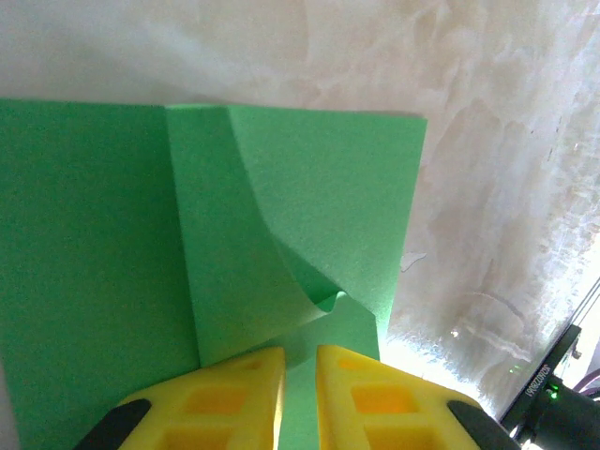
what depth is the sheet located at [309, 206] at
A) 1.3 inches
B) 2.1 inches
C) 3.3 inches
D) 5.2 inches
C)
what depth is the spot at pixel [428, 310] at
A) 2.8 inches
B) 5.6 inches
B)
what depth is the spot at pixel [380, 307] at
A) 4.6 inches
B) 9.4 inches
A)
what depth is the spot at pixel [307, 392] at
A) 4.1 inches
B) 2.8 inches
A)
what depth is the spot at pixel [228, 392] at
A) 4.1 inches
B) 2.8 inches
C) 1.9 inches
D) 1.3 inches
B)
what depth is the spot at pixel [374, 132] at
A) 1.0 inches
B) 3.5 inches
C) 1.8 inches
B)
